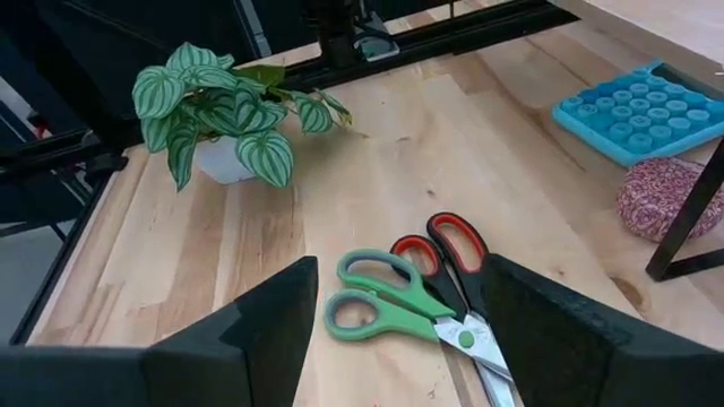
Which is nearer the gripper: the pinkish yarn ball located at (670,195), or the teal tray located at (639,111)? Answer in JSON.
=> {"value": "pinkish yarn ball"}
